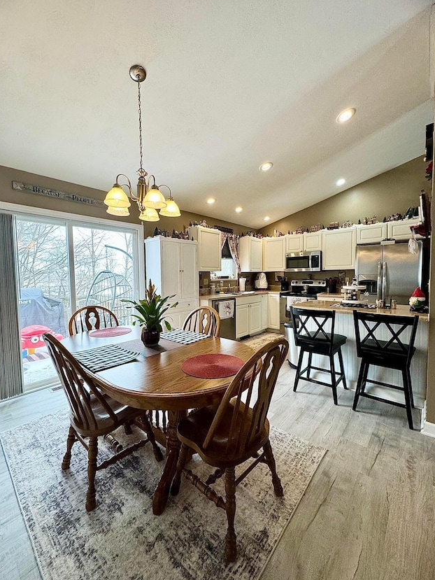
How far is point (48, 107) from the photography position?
208 cm

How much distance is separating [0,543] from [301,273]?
5620 millimetres

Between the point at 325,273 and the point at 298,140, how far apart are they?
120 inches

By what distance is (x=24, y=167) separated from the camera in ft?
8.82

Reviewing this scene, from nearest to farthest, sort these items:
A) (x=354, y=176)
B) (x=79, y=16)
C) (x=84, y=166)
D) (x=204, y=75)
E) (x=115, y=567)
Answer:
(x=115, y=567), (x=79, y=16), (x=204, y=75), (x=84, y=166), (x=354, y=176)

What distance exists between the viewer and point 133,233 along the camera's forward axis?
3.85 metres

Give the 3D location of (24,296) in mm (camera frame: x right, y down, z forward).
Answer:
(-2254, 73, 2886)

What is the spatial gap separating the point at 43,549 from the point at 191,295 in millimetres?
3230

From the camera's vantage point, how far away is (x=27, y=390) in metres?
2.89

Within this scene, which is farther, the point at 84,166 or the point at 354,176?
the point at 354,176

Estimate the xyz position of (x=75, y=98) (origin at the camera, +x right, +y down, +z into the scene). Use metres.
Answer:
(-1.18, -1.60, 2.04)

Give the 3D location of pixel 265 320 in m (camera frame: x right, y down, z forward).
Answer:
(1.10, 0.69, 5.66)

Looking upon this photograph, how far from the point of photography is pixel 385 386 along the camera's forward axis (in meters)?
2.35

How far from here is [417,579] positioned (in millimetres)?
1096

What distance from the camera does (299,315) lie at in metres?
2.75

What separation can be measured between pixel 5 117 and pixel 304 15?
252 cm

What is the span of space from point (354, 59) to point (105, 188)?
308 cm

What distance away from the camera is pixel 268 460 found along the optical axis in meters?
1.48

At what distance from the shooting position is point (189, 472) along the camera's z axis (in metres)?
1.47

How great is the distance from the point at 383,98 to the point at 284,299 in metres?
3.57

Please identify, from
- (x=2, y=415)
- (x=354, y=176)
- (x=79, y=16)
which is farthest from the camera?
(x=354, y=176)

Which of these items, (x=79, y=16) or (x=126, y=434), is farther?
(x=126, y=434)
